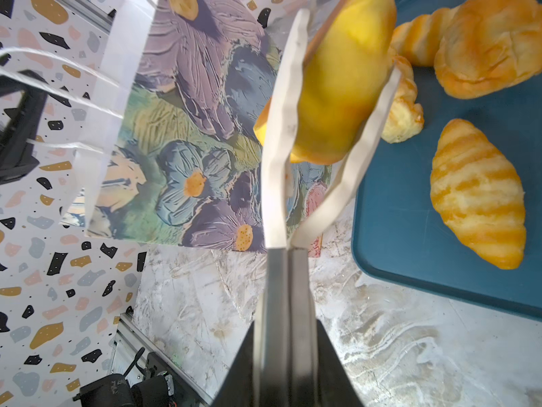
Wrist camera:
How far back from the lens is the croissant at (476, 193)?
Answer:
Approximately 191 millimeters.
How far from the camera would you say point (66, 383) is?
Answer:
Estimated at 631 millimeters.
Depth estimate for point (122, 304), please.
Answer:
Its depth is about 714 millimeters.
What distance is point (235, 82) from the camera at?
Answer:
Roughly 199 millimeters from the viewpoint.
